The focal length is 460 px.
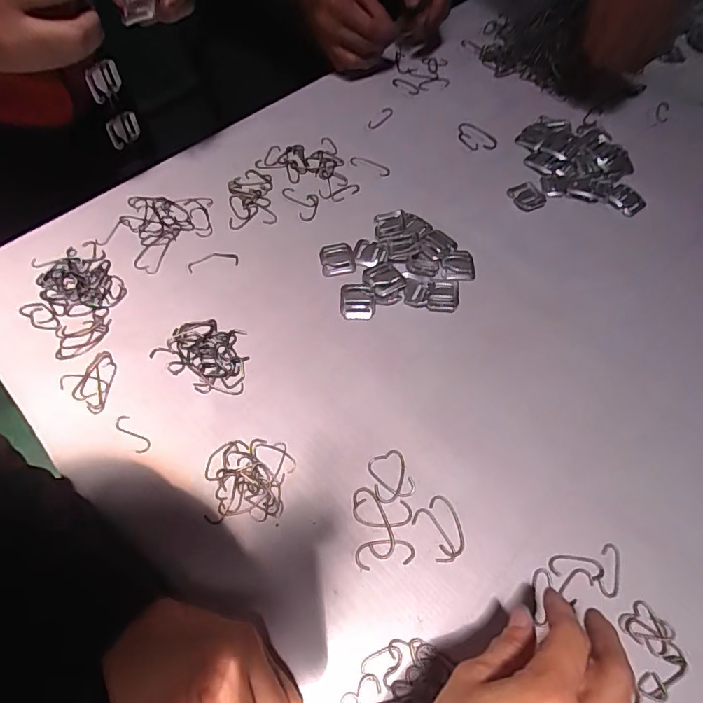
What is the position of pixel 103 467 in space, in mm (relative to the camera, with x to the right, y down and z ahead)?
(-178, 83, 329)

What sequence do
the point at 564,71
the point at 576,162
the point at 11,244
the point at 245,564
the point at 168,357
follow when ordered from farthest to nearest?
the point at 564,71 → the point at 576,162 → the point at 11,244 → the point at 168,357 → the point at 245,564

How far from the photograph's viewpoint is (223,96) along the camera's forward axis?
3.034 feet

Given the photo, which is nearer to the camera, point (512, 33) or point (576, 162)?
point (576, 162)

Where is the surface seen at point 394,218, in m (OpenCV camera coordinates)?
(0.042, -0.131, 0.450)

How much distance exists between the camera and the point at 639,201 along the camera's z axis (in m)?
0.471

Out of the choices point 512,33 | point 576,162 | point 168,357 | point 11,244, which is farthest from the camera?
point 512,33

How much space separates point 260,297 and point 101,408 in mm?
157

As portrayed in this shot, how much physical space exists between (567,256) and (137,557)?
44.0 cm

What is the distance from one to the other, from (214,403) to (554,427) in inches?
10.66

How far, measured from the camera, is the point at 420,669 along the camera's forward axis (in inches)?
10.99

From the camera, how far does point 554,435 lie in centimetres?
36.3

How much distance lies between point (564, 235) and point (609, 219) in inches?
2.16

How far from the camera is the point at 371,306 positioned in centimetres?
40.5

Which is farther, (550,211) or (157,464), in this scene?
(550,211)

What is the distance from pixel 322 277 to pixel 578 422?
25.1 centimetres

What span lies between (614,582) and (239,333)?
1.083 ft

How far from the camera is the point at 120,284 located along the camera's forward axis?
410 millimetres

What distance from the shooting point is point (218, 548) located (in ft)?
1.000

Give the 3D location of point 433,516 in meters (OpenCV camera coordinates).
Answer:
(0.058, 0.117, 0.323)

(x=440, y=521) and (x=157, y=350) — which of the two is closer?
(x=440, y=521)

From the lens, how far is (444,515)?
1.064 ft

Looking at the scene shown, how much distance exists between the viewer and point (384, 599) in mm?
298
